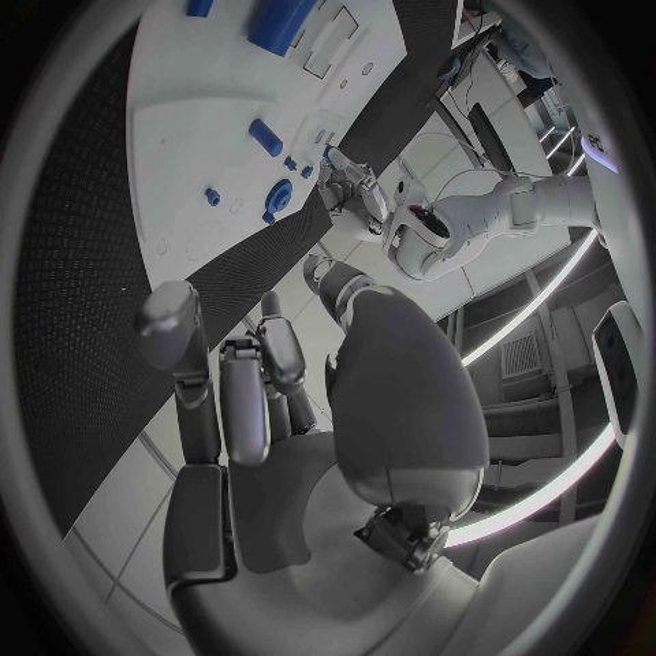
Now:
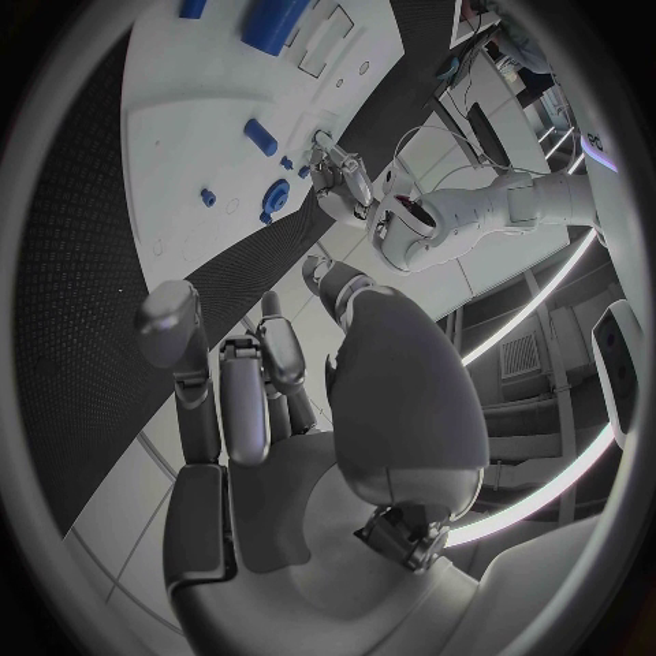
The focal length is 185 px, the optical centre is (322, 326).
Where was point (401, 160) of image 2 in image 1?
[403, 162]
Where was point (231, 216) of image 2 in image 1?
[235, 216]
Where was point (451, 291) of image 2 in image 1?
[452, 291]
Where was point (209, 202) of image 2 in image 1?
[214, 202]
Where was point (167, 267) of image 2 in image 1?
[170, 265]
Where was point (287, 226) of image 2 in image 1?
[289, 225]
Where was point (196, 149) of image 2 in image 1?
[201, 149]
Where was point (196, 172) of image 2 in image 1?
[200, 171]
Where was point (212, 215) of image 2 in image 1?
[216, 214]
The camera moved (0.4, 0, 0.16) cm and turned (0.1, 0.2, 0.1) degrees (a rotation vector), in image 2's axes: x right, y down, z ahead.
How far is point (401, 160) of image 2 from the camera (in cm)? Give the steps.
Match in image 1: (403, 162)
Lens distortion: too large to triangulate
Depth by eye ≈ 112.7 cm
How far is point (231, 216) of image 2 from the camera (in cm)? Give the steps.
Match in image 1: (235, 216)
Lens distortion: too large to triangulate
Depth by eye ≈ 24.1 cm
